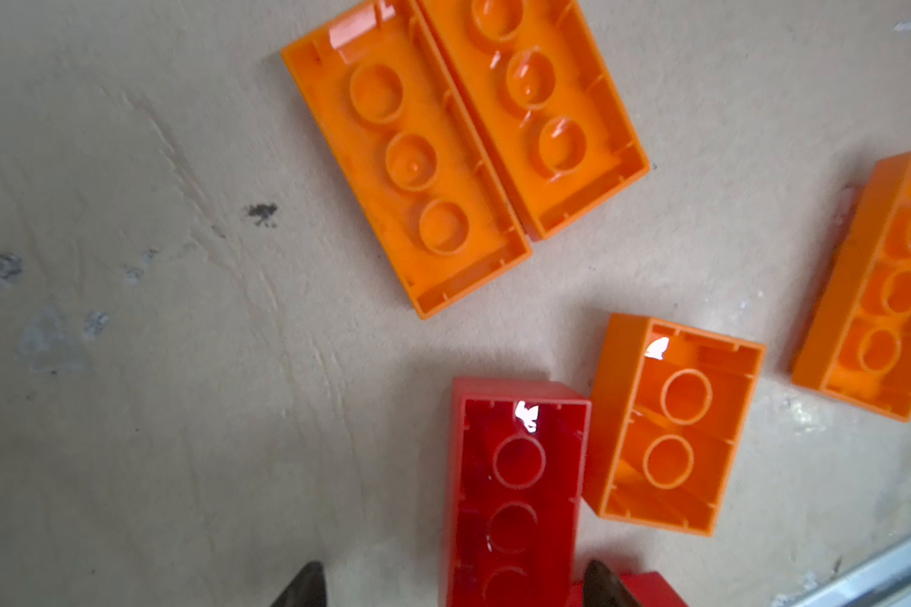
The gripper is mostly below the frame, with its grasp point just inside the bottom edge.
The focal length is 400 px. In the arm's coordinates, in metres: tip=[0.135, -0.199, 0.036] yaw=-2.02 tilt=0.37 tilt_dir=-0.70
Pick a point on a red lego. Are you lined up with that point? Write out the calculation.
Red lego: pixel (517, 421)
Going straight down, the gripper lands at: (447, 563)
Gap right in the image ≈ 0.017 m
Gap up in the image ≈ 0.034 m
Image right, in the arm's axes = (cos(yaw), sin(yaw)) = (cos(-2.02), sin(-2.02)) = (-0.434, -0.901)
Image up, in the arm's axes = (-sin(yaw), cos(yaw)) = (0.901, -0.434)
Move = gap right · image right + gap up · image up = 0.017 · (-0.434, -0.901) + 0.034 · (0.901, -0.434) = (0.023, -0.030) m
Target = tip + move = (0.135, -0.199) + (0.023, -0.030) = (0.158, -0.229) m
Distance to move = √(0.023² + (-0.030)²) = 0.038 m
Lined up (within 0.02 m)? 0.038 ≥ 0.02, so no
